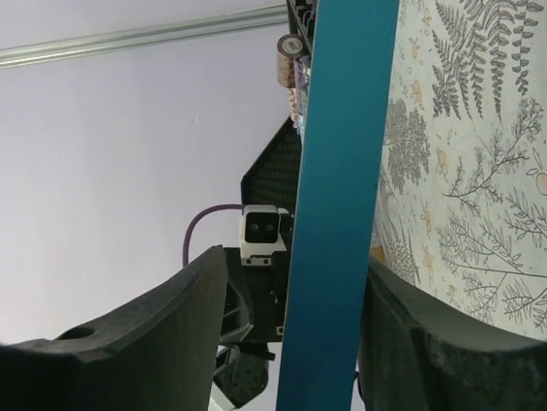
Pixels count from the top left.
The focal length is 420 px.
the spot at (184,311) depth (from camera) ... 9 centimetres
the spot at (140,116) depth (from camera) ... 92 centimetres
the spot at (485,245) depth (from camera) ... 23 centimetres
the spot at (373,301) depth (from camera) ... 10 centimetres
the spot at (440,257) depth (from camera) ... 30 centimetres
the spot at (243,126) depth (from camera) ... 91 centimetres
